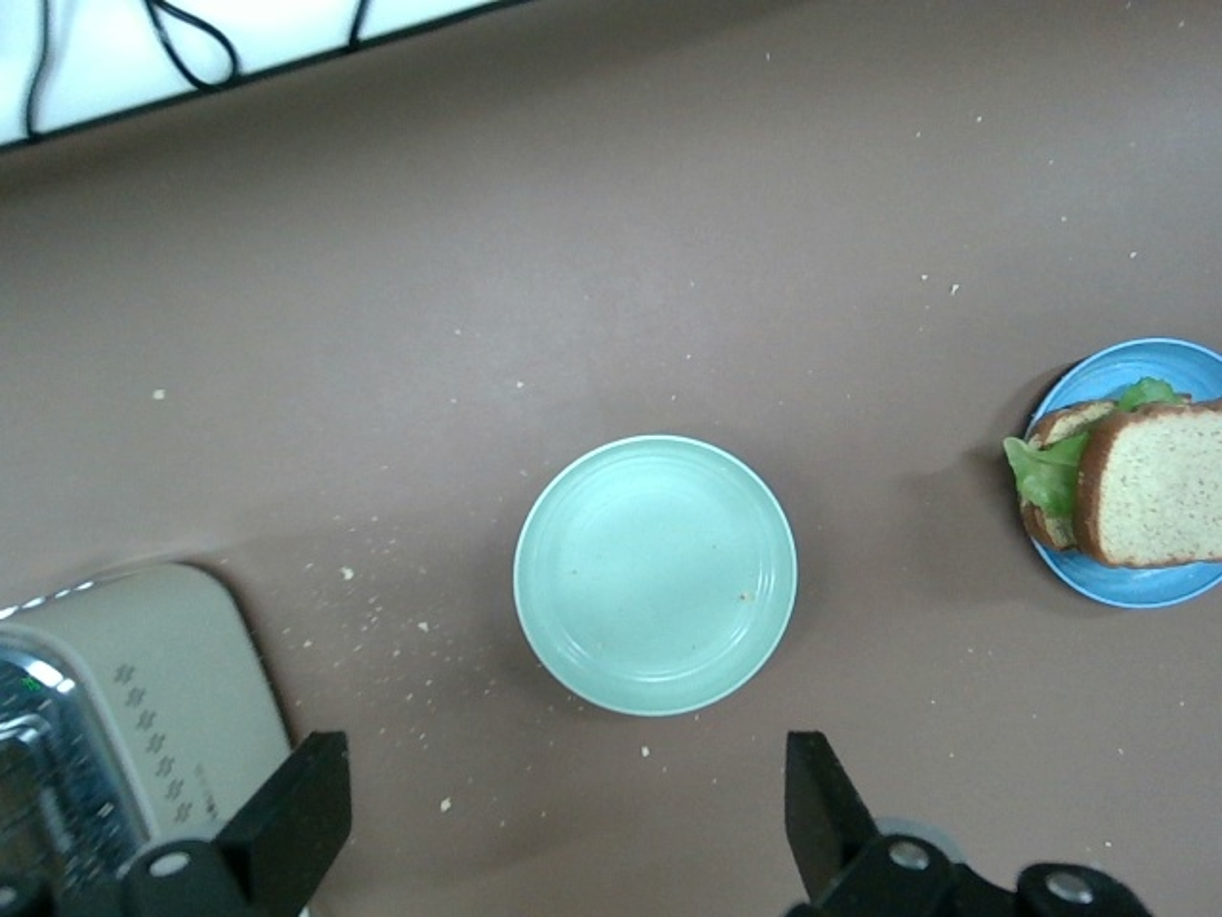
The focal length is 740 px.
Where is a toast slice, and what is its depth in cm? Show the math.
Position in the image: (1152, 459)
Edge pixels: (1147, 407), (1147, 566)
Apparent span = 566 − 407 = 159 px
Real span ≈ 10.6 cm
Distance from the camera = focal length × real span ÷ apparent span = 740 × 10.6 ÷ 159 = 49.3 cm
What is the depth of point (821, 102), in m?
0.52
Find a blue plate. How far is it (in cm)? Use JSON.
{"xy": [1186, 363], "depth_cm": 54.0}
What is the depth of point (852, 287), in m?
0.53
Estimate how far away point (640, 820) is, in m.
0.55
